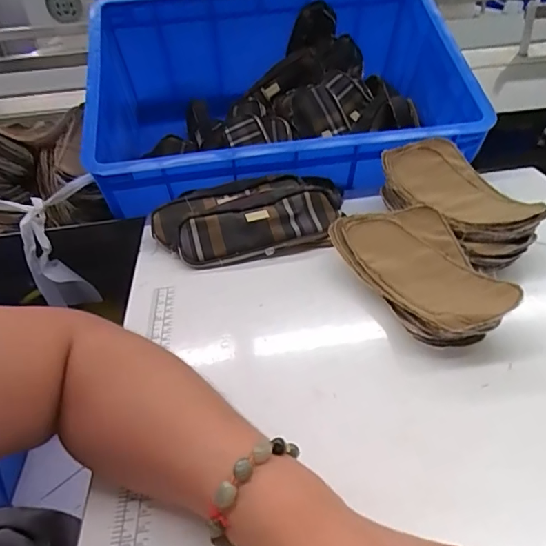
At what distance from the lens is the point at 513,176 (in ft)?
2.053

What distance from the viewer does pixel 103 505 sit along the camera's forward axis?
0.999 feet

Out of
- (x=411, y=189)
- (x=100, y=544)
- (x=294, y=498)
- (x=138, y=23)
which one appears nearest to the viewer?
(x=294, y=498)

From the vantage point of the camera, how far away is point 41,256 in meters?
0.610

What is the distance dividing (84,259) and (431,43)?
62.4 centimetres

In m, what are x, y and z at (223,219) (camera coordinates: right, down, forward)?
(-0.056, -0.060, 0.529)

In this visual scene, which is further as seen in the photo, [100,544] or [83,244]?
[83,244]

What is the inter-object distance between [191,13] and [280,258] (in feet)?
1.547

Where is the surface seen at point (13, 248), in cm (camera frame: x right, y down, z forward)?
(-33.5, -3.2, 60.6)

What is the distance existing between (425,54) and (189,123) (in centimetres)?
42.5

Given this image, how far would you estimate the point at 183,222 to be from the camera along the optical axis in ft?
1.718

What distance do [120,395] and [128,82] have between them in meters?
0.687

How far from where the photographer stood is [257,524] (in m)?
0.233

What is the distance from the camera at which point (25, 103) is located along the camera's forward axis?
0.880m

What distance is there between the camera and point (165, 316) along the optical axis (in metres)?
0.457

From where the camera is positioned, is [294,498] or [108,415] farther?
[108,415]

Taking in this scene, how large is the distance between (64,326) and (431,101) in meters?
0.667

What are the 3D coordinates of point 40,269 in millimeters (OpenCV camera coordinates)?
(-304, -5, 614)

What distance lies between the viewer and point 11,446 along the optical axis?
0.978 feet

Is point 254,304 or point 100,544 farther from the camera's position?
point 254,304

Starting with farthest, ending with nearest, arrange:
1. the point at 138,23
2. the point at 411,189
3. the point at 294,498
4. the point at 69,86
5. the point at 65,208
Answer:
the point at 69,86, the point at 138,23, the point at 65,208, the point at 411,189, the point at 294,498

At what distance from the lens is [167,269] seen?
0.515 m

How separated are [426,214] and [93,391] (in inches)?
14.53
